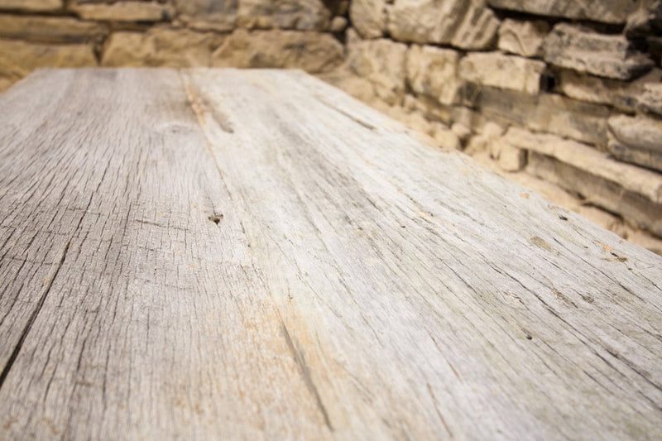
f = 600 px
> Need depth of the limestone stone block near column 544, row 113 from the camera.
116.8cm
